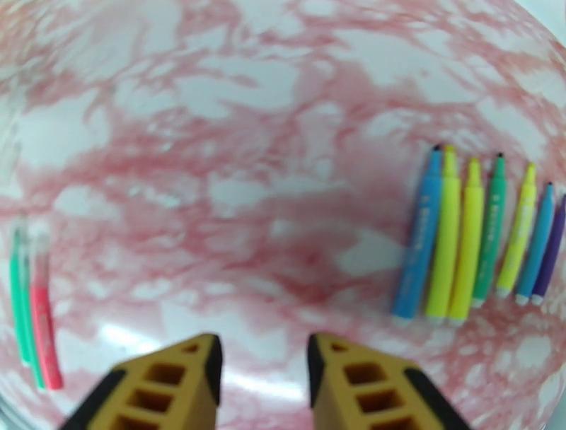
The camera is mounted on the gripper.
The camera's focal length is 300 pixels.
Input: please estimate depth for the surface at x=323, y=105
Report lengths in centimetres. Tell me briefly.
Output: From the viewpoint of this photo, the surface at x=323, y=105 is 19.1 cm away.
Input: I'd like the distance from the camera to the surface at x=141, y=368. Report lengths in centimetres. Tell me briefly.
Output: The camera is separated from the surface at x=141, y=368 by 6.4 cm.
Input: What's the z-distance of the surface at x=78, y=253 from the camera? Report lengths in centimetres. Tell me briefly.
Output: Measured from the camera, the surface at x=78, y=253 is 18.0 cm away.
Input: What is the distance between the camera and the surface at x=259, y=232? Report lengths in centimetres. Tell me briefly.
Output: From the lens, the surface at x=259, y=232 is about 18.1 cm away.
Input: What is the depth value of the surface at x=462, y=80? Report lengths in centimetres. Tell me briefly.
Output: The surface at x=462, y=80 is at a depth of 19.4 cm.
